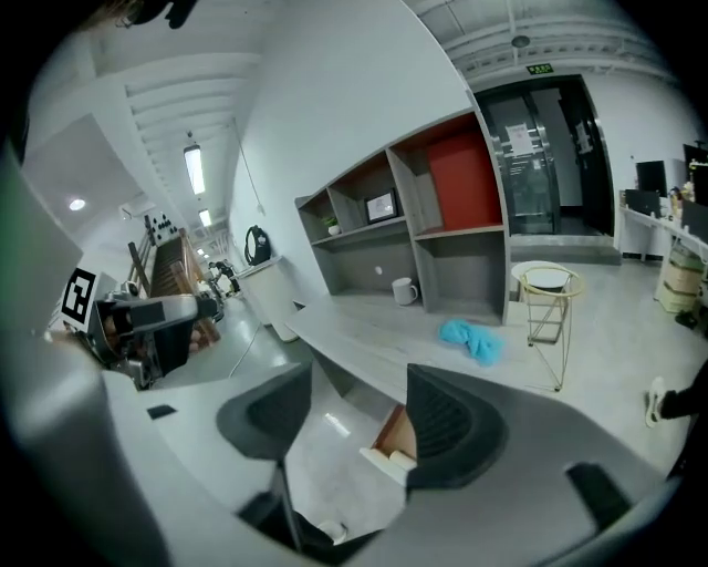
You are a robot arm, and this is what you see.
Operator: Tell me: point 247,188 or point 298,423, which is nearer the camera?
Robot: point 298,423
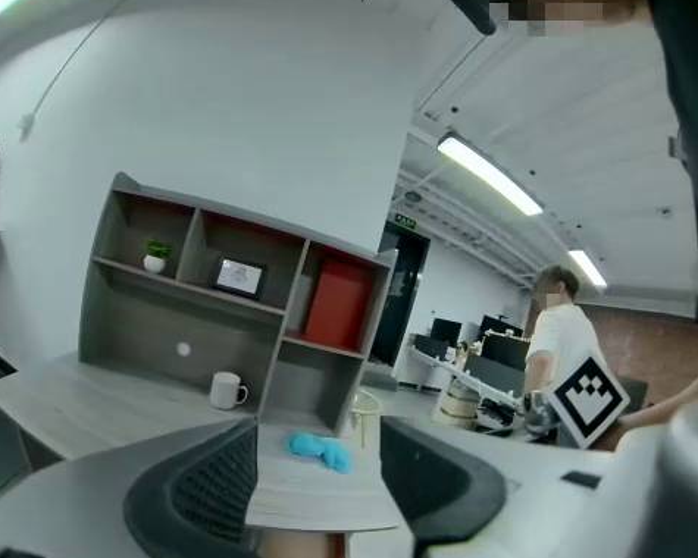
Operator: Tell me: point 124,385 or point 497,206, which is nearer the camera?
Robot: point 124,385
